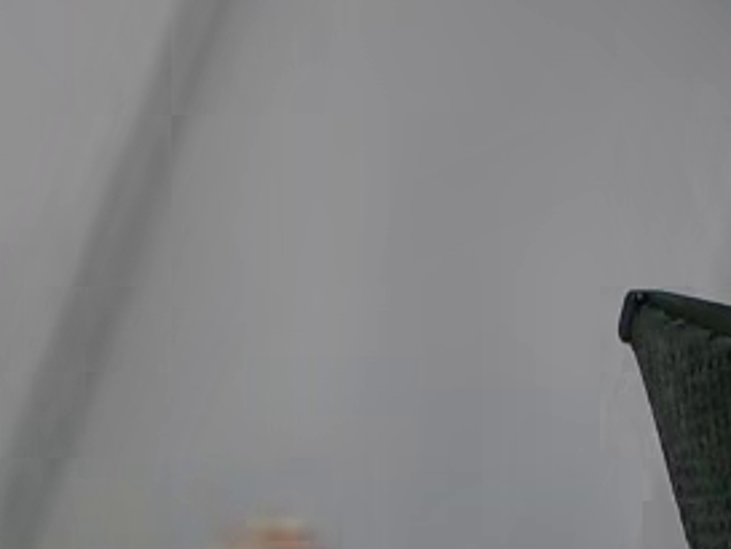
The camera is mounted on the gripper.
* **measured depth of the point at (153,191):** 0.946 m
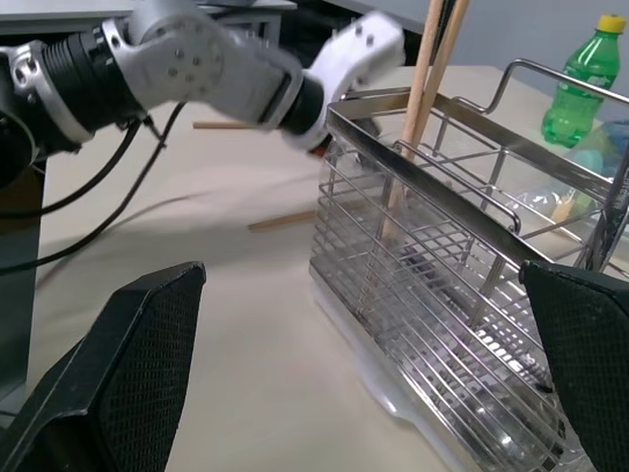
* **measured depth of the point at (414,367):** 0.254 m
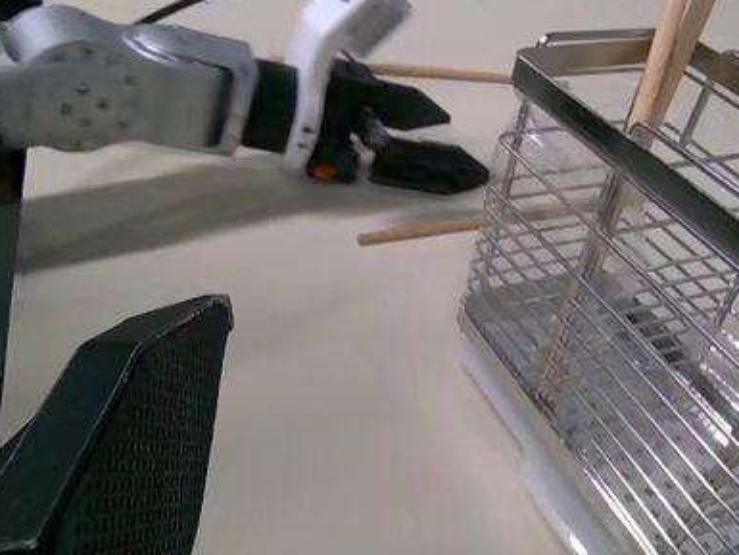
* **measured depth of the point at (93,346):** 0.078 m
